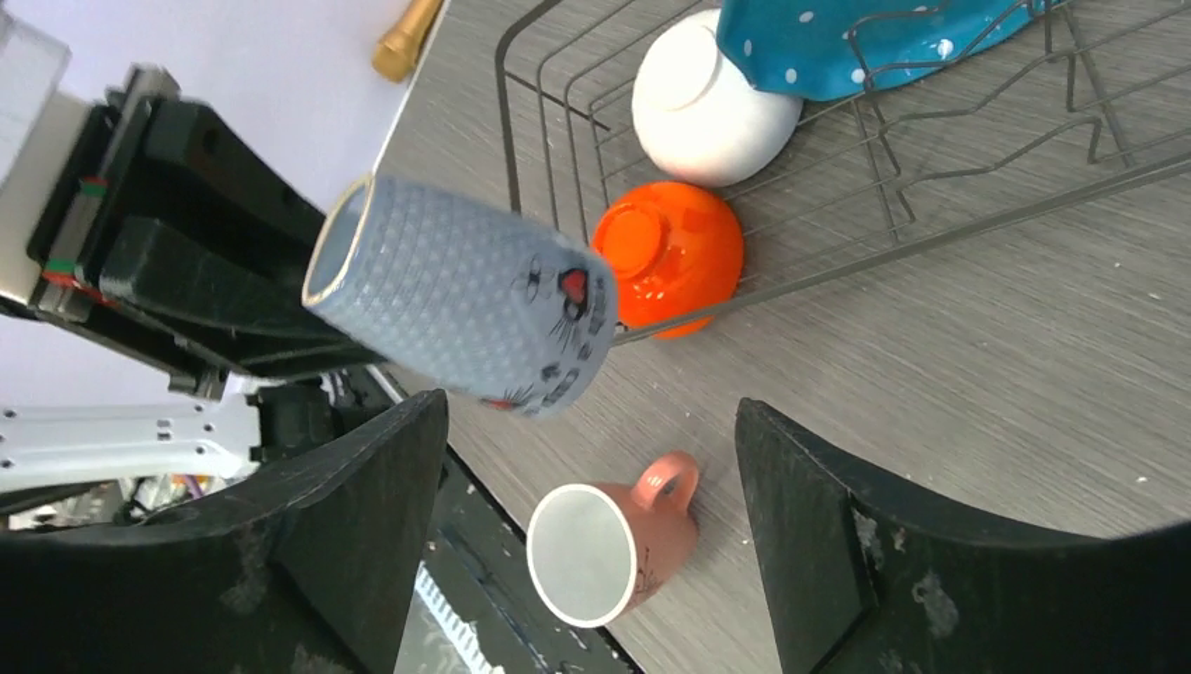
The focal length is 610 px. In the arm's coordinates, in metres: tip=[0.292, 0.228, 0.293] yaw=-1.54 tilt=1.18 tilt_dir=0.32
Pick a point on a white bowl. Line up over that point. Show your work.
White bowl: at (708, 106)
Spot straight below the gripper: (853, 442)
Gap right in the image ≈ -0.048 m
Gap up in the image ≈ 0.201 m
Image right, in the arm's axes = (cos(yaw), sin(yaw)) = (cos(-1.54), sin(-1.54)) = (0.031, -1.000)
Image up, in the arm's axes = (-sin(yaw), cos(yaw)) = (1.000, 0.031)
Move = gap right × image right + gap up × image up = -0.048 × (0.031, -1.000) + 0.201 × (1.000, 0.031) = (0.200, 0.054) m
New position = tip + move = (0.292, 0.228) + (0.200, 0.054) = (0.492, 0.282) m
Length of the move = √(0.200² + 0.054²) = 0.207 m
Lined up already (within 0.02 m)? 0.207 ≥ 0.02, so no
